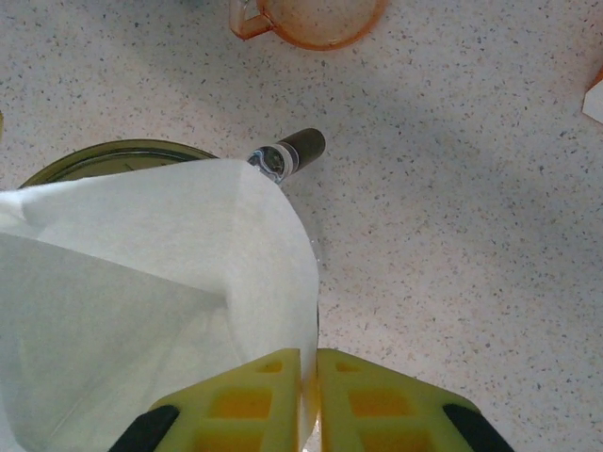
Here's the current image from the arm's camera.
Relative to the end effector, the paper @ 154,280 falls on the left.
The remaining forward travel before the fingers are even with the paper @ 154,280 is six centimetres.
